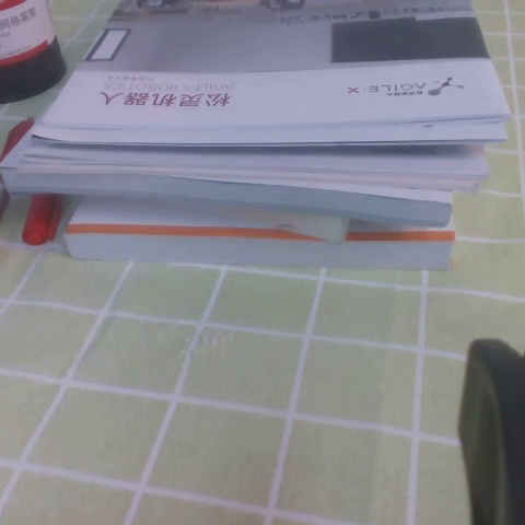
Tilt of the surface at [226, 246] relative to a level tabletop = 83°
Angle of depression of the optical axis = 42°
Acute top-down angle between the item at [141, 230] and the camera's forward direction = 80°
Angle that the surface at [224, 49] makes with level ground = 0°
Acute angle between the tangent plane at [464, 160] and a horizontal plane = 12°
